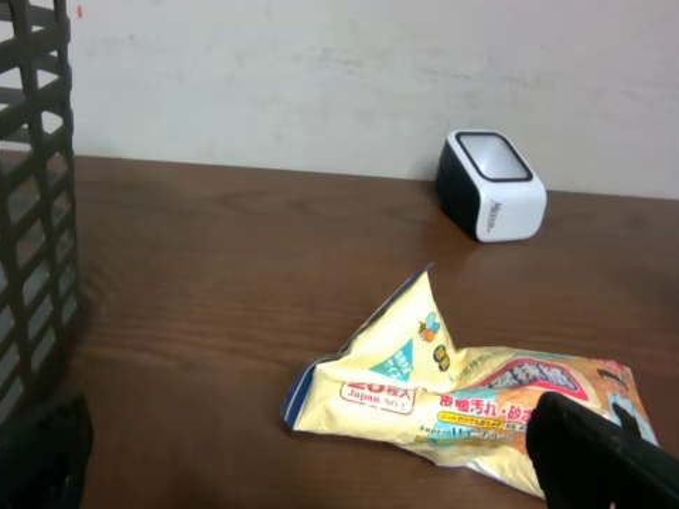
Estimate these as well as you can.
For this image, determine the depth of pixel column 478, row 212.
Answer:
Approx. 49.1 cm
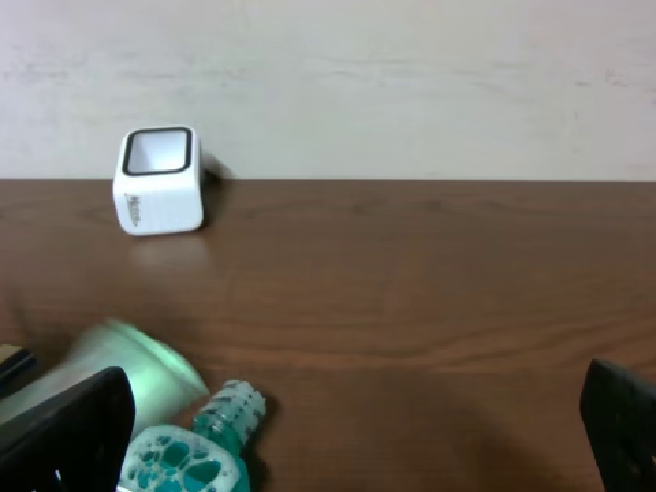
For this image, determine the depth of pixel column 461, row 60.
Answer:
Approx. 52.2 cm
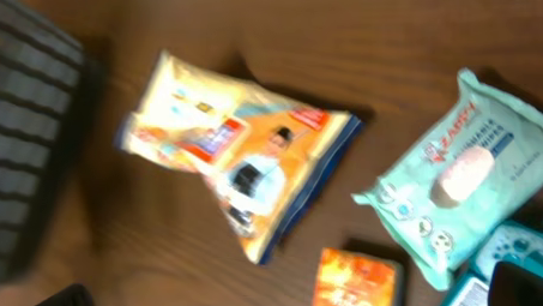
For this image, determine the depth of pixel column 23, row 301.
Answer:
Approx. 49.3 cm
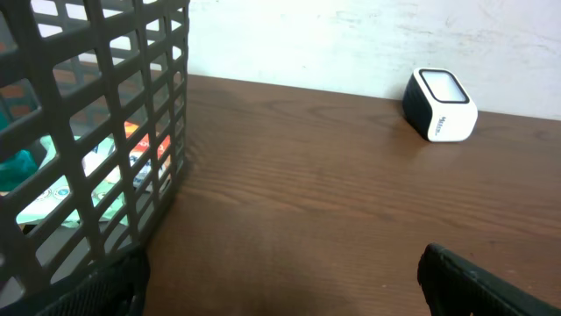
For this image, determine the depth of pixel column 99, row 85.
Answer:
Approx. 13.6 cm
